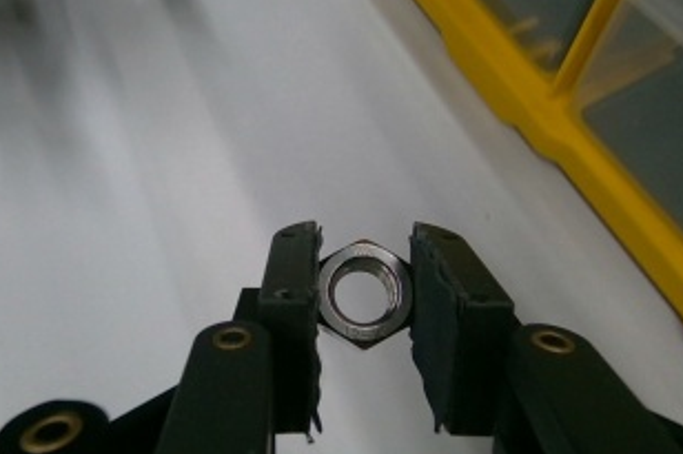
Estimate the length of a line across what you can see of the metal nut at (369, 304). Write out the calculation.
True size: about 2.0 cm
Endpoints: (342, 249), (387, 338)
Apparent size = sqrt((387 - 342)^2 + (338 - 249)^2) = 100 px
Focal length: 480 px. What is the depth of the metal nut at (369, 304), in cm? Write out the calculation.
Distance = focal length * true size / apparent size = 480 * 2.0 / 100 = 9.6 cm
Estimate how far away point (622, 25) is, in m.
0.157
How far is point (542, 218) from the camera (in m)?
0.206
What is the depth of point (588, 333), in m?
0.185
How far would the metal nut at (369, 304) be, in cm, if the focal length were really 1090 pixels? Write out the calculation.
Distance = focal length * true size / apparent size = 1090 * 2.0 / 100 = 21.8 cm
